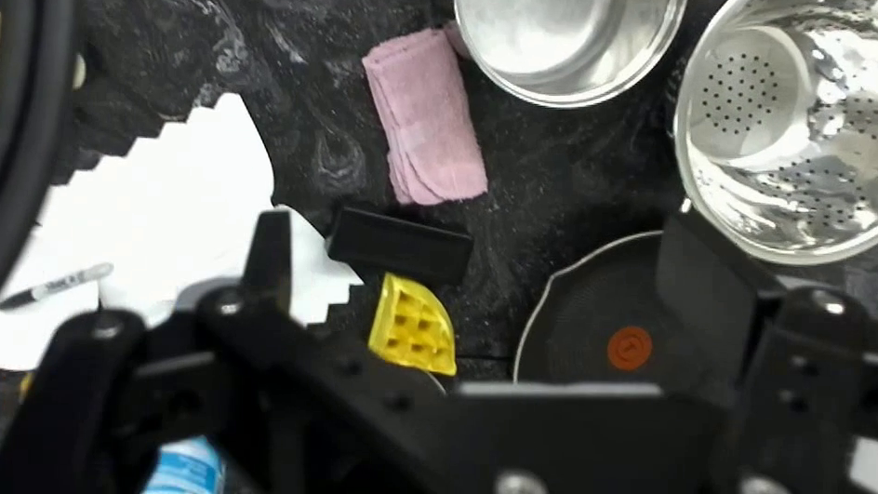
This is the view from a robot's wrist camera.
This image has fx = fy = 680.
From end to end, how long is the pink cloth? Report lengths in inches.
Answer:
6 inches, roughly.
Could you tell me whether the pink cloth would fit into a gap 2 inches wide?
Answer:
no
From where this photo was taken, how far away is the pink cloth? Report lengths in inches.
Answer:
The camera is 23 inches from the pink cloth.
